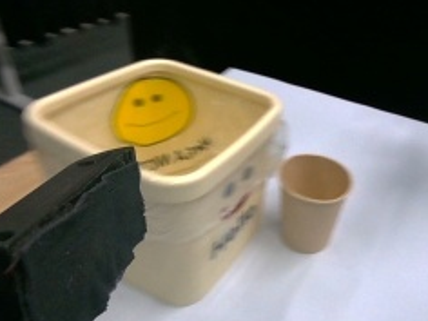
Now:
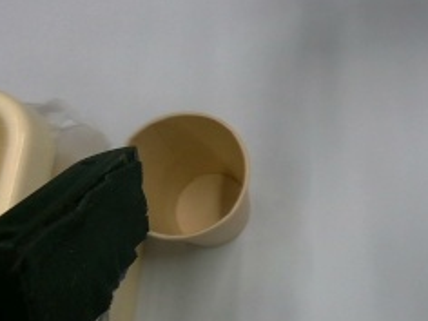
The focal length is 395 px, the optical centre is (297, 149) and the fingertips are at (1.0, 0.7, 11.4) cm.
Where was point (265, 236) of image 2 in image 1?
[332, 261]
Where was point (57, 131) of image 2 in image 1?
[271, 135]
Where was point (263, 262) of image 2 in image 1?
[325, 274]
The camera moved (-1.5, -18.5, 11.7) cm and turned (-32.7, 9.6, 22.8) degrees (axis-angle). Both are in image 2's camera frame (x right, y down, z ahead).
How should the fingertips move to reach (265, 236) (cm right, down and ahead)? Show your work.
In image 1: (332, 261)
Lens distortion: small
With the camera's turn undone = (332, 261) rotated by (32.7, -9.6, -22.8) degrees = (261, 26)
Shift in y = 26 - 236 = -210 px
Pixels from centre = 26 - 149 = -123 px
Depth = (focal length * move down - pixels from centre * move ahead) / shift = (395 * (-18.5) - (-123) * 11.7) / (-210) = (-7307.5 - (-1439.1)) / (-210) = -5868.4 / (-210) = 27.9 cm
Right of the camera = (x - centre x) * depth / focal length = (265 - 297) * 27.9 / 395 = -2.3 cm
Down from the camera = (y - centre y) * depth / focal length = (236 - 149) * 27.9 / 395 = 6.1 cm
Offset = (right, down, depth) - fingertips = (-2.3, 6.1, 27.9) - (1.0, 0.7, 11.4) = (-3.3, 5.4, 16.5) cm
Would the fingertips close on that exact spot? no
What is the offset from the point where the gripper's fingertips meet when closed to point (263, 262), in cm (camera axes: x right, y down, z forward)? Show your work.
In image 1: (325, 274)
Lens distortion: small
With the camera's turn undone = (325, 274) rotated by (32.7, -9.6, -22.8) degrees = (259, 40)
Shift in y = 40 - 262 = -222 px
Pixels from centre = 40 - 149 = -109 px
Depth = (focal length * move down - pixels from centre * move ahead) / shift = (395 * (-18.5) - (-109) * 11.7) / (-222) = (-7307.5 - (-1275.3)) / (-222) = -6032.2 / (-222) = 27.2 cm
Right of the camera = (x - centre x) * depth / focal length = (263 - 297) * 27.2 / 395 = -2.3 cm
Down from the camera = (y - centre y) * depth / focal length = (262 - 149) * 27.2 / 395 = 7.8 cm
Offset = (right, down, depth) - fingertips = (-2.3, 7.8, 27.2) - (1.0, 0.7, 11.4) = (-3.3, 7.1, 15.8) cm
Would the fingertips close on that exact spot? no
